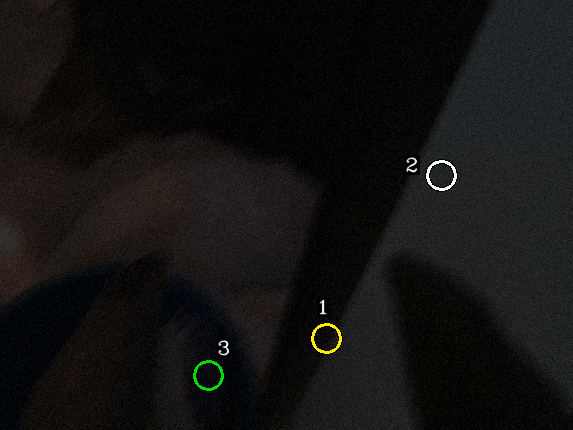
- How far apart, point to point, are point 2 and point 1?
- 17.2 cm
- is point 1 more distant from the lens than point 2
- yes
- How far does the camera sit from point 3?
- 57.1 cm
